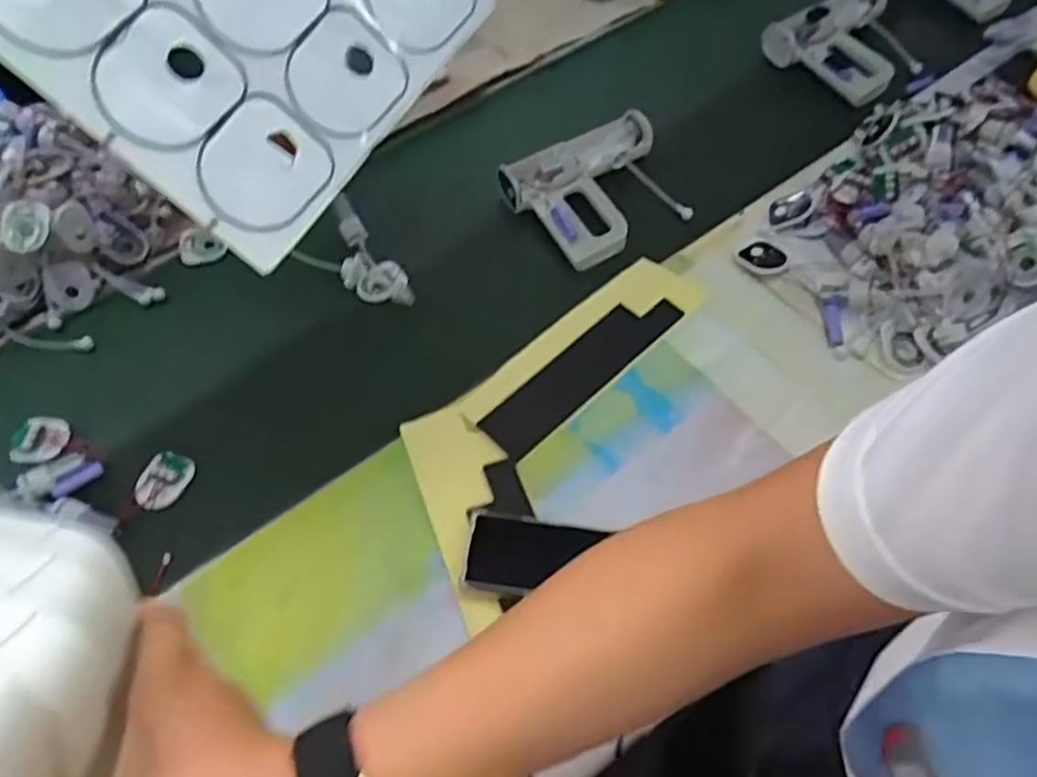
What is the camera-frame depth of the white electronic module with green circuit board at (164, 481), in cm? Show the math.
Opposite edges: (183, 455), (144, 510)
True size across the line of sight ≈ 7.0 cm
Size in the image = √((183 − 144)² + (510 − 455)²) = 67 px
Focal length ≈ 730 px
Depth = focal length × true size / size in the image = 730 × 7.0 / 67 = 76.3 cm
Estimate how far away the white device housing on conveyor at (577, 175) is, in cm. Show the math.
Opposite edges: (504, 198), (652, 127)
True size across the line of sight ≈ 20.8 cm
Size in the image = √((652 − 504)² + (198 − 127)²) = 164 px
Depth = focal length × true size / size in the image = 730 × 20.8 / 164 = 92.6 cm
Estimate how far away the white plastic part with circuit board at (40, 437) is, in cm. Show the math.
Opposite edges: (11, 438), (71, 438)
True size across the line of sight ≈ 6.6 cm
Size in the image = 71 − 11 = 60 px
Depth = focal length × true size / size in the image = 730 × 6.6 / 60 = 80.3 cm
